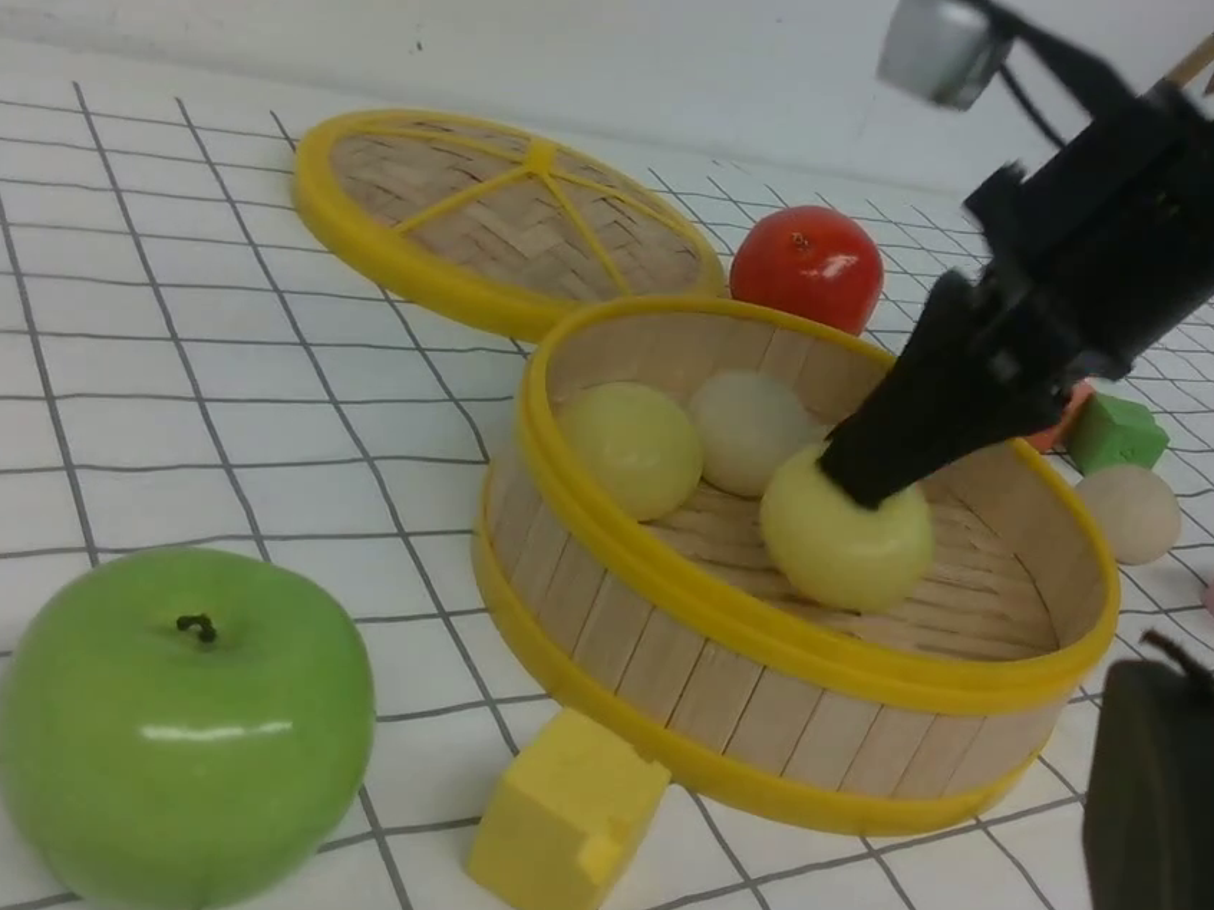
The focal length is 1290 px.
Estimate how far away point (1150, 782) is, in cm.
10.0
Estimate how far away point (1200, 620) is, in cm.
59.1
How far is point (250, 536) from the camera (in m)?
0.404
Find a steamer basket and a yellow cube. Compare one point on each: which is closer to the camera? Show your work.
Steamer basket: pixel (855, 724), depth ~ 36.7 cm
Yellow cube: pixel (574, 798), depth ~ 32.0 cm
Compare the depths: 32.0 < 36.7
Answer: yellow cube
